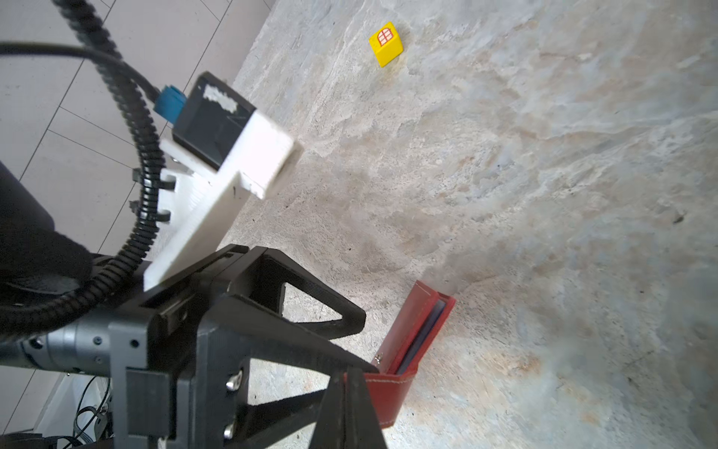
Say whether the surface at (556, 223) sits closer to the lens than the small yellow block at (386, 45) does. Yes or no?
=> yes
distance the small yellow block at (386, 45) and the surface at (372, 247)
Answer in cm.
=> Estimated: 21.6 cm.
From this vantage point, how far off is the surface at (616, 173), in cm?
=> Estimated at 16.7 cm.
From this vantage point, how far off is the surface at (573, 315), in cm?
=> Close to 15.9 cm.
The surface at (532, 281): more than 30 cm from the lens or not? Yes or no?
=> no
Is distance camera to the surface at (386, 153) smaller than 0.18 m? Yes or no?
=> no
